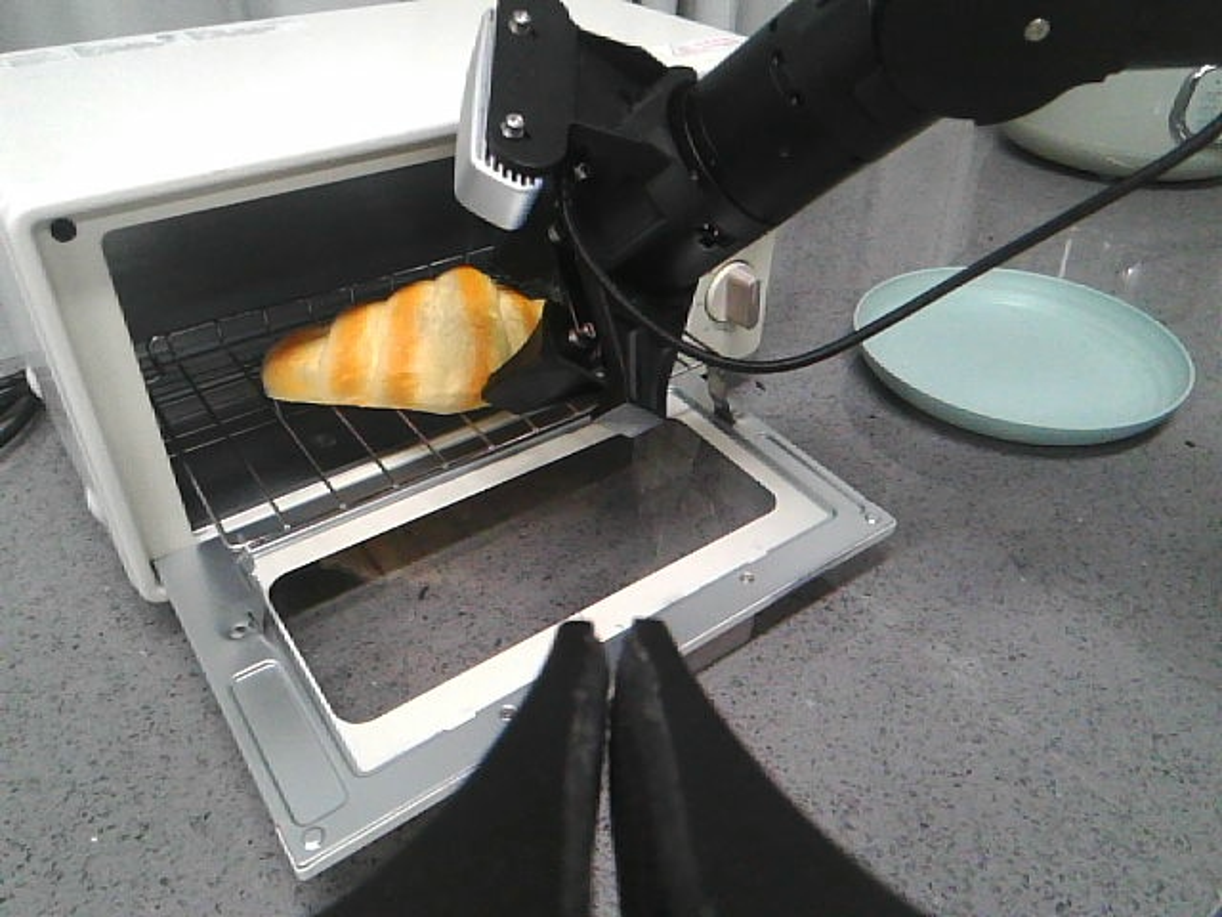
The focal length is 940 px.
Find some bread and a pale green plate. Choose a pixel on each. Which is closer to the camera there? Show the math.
Bread: pixel (422, 348), depth ≈ 40.5 cm
Pale green plate: pixel (1024, 358), depth ≈ 61.0 cm
Compare the depths: 40.5 < 61.0
Closer to the camera: bread
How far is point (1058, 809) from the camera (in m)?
0.357
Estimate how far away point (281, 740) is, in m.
0.334
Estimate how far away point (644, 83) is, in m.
0.317
